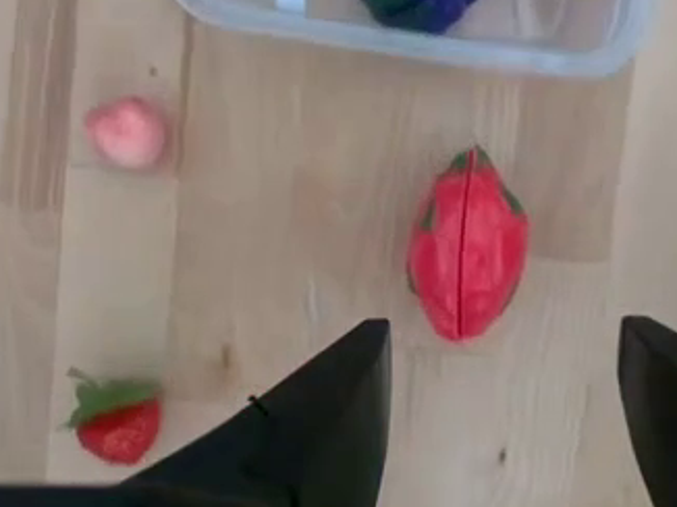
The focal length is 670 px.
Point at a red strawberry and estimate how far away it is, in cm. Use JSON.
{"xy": [470, 229], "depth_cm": 25.2}
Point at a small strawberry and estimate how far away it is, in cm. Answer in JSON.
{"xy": [115, 416], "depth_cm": 26.4}
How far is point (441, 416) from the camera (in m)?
0.301
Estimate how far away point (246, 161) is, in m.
0.284
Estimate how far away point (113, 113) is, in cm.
25.5
